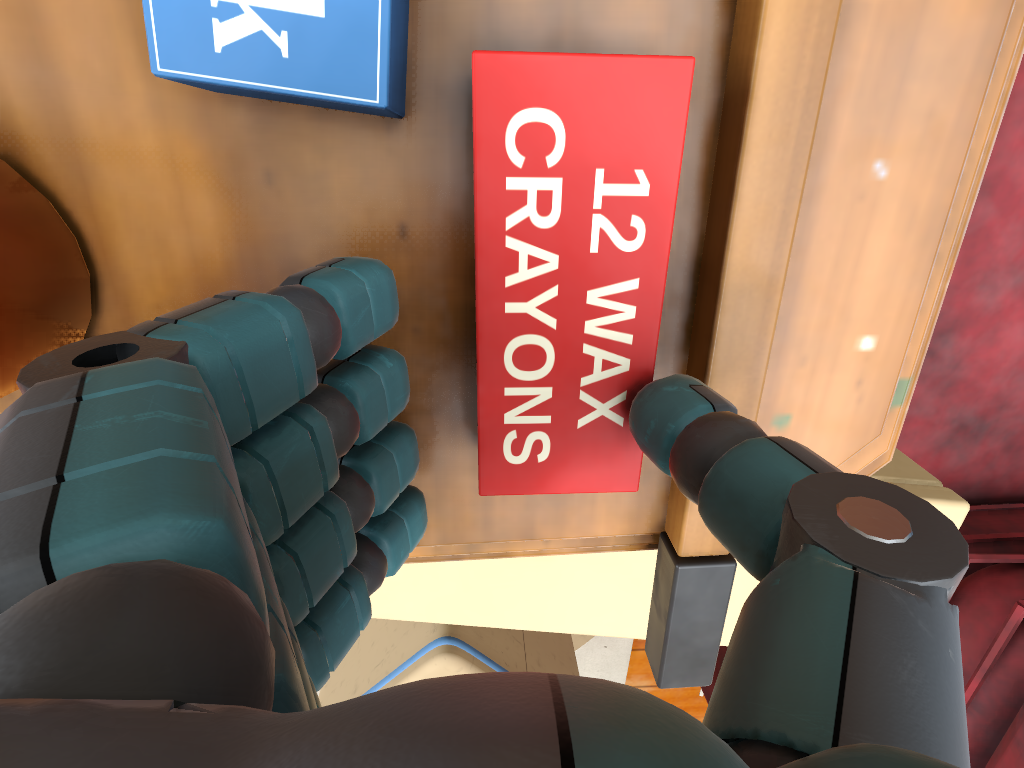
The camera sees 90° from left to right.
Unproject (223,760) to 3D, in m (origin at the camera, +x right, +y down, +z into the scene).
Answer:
(-0.019, 0.024, 0.033)

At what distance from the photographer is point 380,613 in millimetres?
458

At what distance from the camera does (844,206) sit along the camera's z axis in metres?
0.189

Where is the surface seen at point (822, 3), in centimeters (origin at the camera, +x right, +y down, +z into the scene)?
(8.9, -10.9, 14.7)

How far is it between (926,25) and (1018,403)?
0.730m

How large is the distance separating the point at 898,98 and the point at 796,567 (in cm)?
17.3

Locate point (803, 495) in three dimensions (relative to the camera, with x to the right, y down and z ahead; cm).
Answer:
(6.4, 2.4, 11.2)

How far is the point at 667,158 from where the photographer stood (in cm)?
14.7

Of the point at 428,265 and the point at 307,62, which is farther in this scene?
the point at 428,265

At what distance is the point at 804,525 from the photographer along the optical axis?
104 mm

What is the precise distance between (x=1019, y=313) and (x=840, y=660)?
0.781 metres

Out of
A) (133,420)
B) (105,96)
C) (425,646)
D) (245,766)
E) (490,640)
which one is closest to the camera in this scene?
(245,766)

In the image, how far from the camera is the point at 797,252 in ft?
0.640

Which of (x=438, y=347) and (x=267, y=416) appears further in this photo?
(x=438, y=347)

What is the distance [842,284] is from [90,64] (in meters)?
0.270

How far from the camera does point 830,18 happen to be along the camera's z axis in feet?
0.486

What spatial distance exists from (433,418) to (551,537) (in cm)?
8.3

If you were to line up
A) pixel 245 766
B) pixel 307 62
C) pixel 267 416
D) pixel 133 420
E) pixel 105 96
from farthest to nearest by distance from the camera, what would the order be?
pixel 105 96
pixel 307 62
pixel 267 416
pixel 133 420
pixel 245 766

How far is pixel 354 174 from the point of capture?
0.575 feet

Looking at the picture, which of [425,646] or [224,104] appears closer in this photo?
[224,104]

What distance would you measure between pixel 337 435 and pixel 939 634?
0.131 meters

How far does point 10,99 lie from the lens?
161mm

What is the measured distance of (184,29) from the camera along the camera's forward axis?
0.419 feet
